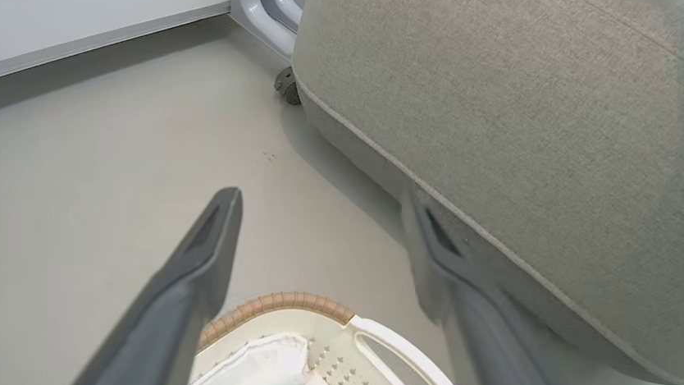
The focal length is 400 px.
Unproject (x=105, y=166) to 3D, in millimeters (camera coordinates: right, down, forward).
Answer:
(-316, -36, 511)

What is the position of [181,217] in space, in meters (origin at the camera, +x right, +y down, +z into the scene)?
(-0.204, 0.032, 0.494)

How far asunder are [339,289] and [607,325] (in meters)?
0.28

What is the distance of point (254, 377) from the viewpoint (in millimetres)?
330

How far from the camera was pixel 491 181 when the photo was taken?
1.332 feet

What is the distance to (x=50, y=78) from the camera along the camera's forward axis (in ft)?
1.89

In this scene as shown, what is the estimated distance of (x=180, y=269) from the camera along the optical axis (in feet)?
0.28

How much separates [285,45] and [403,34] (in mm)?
324

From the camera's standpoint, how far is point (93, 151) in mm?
519

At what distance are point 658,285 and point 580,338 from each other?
0.12 m

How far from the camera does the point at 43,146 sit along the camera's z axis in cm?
50.2

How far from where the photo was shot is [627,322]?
377 millimetres

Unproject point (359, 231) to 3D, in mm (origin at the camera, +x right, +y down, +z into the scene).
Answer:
(25, 55, 559)

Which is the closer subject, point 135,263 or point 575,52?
point 575,52

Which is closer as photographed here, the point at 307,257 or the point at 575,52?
the point at 575,52

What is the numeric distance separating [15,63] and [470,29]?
22.00 inches

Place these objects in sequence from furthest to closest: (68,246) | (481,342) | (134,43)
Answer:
(134,43) > (68,246) > (481,342)

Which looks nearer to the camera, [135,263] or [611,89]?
[611,89]

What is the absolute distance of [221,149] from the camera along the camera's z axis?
1.914 feet

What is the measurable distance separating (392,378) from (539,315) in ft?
0.78

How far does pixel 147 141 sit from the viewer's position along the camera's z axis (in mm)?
554

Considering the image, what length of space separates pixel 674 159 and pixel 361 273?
0.33m

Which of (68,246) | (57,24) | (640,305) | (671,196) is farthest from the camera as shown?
(57,24)
